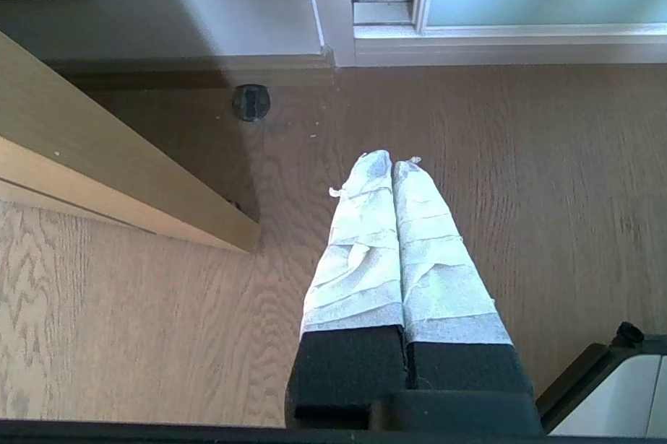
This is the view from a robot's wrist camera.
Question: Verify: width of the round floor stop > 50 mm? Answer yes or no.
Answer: Yes

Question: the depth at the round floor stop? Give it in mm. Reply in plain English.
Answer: In this image, the depth of the round floor stop is roughly 761 mm.

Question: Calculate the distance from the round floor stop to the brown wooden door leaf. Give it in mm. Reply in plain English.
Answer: Measured in 3D, the distance from the round floor stop to the brown wooden door leaf is 540 mm.

